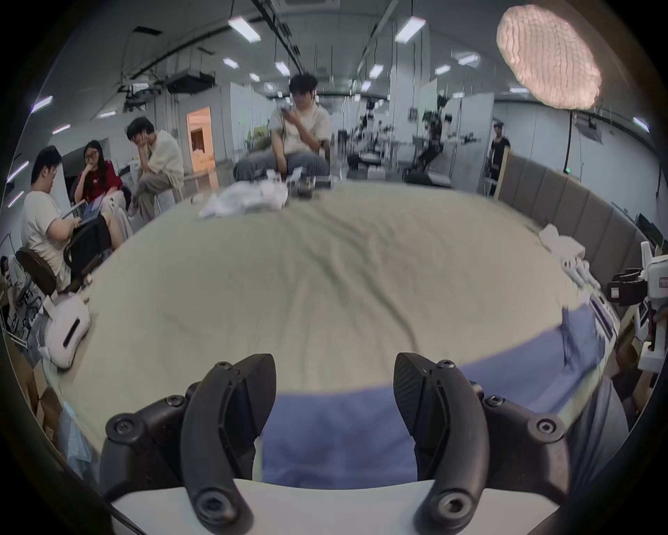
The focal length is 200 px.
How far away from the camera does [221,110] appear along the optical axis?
4386 mm

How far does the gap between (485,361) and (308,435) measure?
263 mm

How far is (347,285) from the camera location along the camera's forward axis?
0.349 meters

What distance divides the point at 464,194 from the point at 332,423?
4.374 feet

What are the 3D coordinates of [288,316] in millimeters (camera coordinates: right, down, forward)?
(-70, 74, 292)

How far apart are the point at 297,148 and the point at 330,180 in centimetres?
67.4

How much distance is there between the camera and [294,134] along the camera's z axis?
124.2 centimetres

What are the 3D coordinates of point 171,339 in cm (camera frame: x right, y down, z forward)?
(-26.3, 11.5, 23.3)

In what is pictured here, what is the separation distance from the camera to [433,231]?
0.542 meters

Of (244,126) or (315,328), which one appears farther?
(244,126)

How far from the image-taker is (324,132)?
4.295 ft

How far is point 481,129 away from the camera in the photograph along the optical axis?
1849 millimetres

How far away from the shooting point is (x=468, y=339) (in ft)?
0.829

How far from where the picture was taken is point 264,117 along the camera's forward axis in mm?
5291

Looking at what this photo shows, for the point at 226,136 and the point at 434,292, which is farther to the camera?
the point at 226,136

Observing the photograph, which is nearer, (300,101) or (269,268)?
(269,268)

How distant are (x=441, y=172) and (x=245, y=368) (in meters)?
4.413

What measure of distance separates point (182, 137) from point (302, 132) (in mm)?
6893

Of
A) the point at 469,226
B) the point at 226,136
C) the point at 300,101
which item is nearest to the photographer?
the point at 469,226

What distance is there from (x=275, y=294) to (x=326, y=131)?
58.83 inches

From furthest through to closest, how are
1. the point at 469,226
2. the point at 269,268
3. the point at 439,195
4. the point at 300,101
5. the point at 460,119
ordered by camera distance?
the point at 460,119 > the point at 300,101 > the point at 439,195 > the point at 469,226 > the point at 269,268

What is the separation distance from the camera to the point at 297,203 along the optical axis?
27.20 inches

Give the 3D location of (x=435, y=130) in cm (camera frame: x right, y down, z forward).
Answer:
(137.4, -188.5, 203.8)
